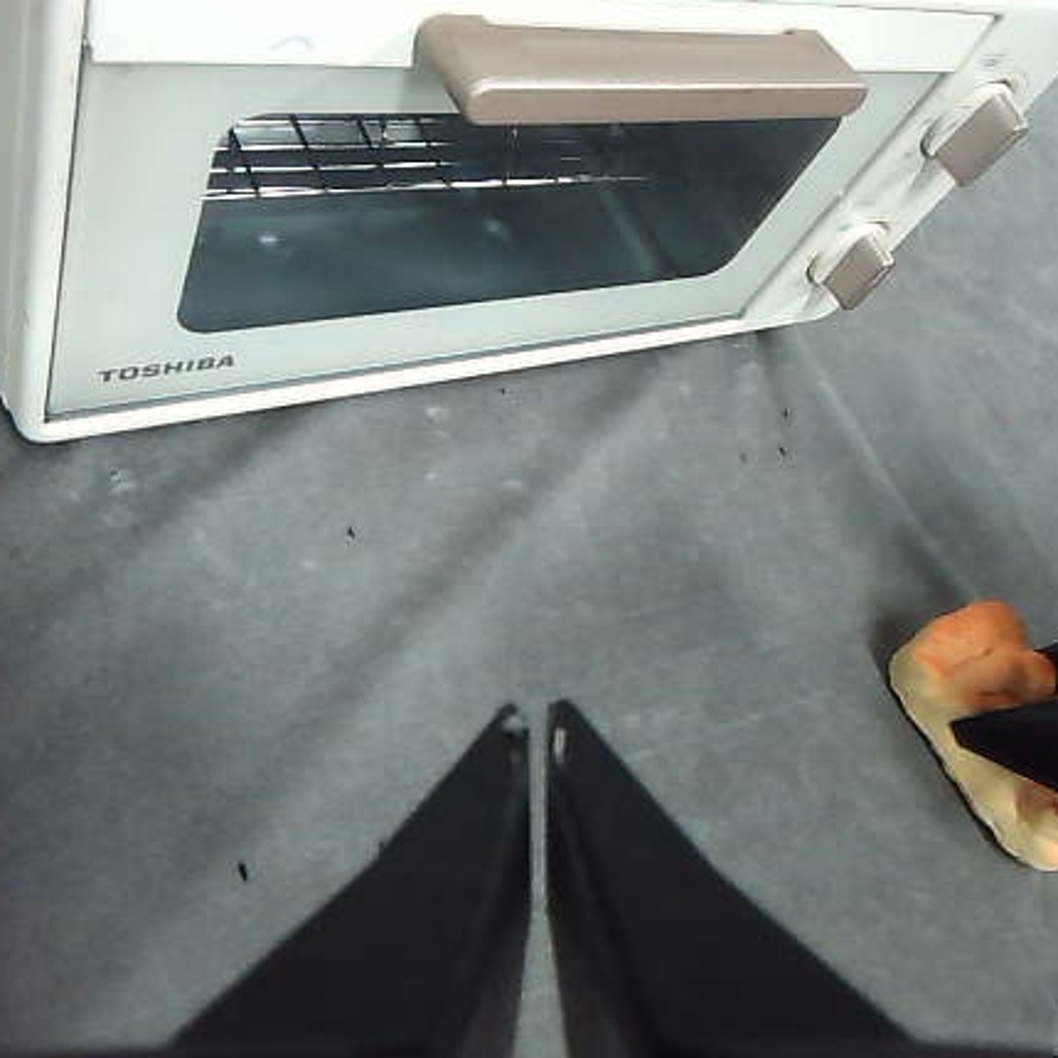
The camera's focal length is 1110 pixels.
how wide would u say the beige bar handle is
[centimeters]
2.4cm

